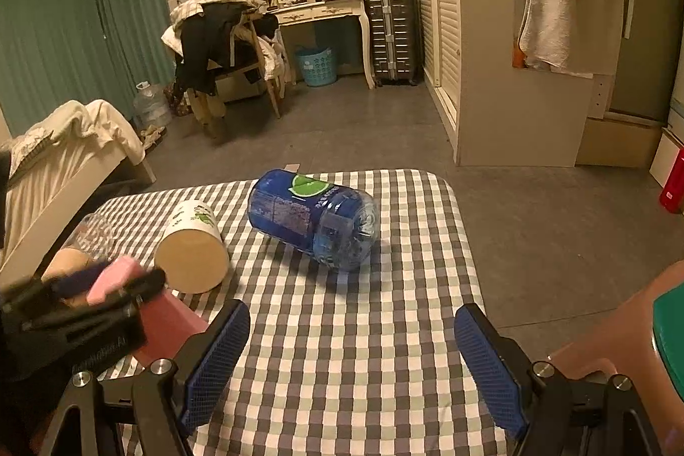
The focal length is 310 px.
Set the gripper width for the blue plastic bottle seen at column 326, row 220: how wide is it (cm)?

6.0

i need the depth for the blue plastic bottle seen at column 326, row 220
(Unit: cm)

23.3

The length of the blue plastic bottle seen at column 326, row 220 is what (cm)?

12.1

